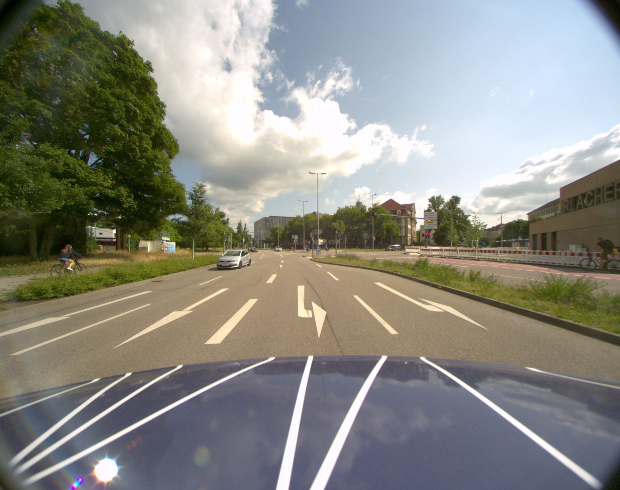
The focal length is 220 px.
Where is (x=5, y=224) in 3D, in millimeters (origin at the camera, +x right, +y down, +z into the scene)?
(-8647, -638, 6154)

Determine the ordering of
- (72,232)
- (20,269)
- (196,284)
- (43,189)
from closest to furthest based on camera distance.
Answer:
(43,189) < (196,284) < (20,269) < (72,232)

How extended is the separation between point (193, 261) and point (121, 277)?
671 centimetres

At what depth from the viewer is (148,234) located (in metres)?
21.8

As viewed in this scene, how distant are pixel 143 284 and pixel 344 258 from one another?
53.6 ft

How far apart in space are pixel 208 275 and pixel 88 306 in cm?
663

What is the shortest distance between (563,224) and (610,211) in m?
7.43

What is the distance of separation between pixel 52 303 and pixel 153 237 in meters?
17.5

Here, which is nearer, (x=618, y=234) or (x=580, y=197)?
(x=618, y=234)

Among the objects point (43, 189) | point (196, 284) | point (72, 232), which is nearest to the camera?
point (43, 189)

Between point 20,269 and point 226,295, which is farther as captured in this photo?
point 20,269

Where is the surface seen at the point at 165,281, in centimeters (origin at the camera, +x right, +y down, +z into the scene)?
(-782, 181, 1172)

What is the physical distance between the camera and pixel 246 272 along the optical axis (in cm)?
1476

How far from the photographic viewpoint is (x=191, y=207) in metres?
16.7

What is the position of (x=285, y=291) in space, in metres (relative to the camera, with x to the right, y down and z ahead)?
(-0.97, 1.65, 8.21)

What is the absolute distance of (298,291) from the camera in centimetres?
819

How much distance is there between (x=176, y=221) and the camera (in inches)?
663

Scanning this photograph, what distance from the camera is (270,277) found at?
470 inches

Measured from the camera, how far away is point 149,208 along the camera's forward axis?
20.1 metres

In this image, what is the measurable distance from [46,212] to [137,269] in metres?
4.84

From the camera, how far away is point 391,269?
11857mm

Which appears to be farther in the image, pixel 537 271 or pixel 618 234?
pixel 618 234

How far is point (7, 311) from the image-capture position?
19.8 ft
